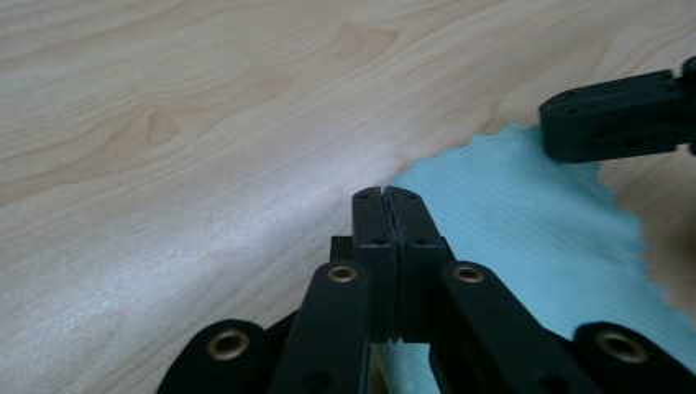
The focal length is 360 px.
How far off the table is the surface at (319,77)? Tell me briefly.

Relative to the table, the height of the surface at (319,77) is 0 cm.

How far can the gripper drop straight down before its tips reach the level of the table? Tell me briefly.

The fingertips are 2 cm off the table.

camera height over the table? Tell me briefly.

The lens's height over the table is 12 cm.

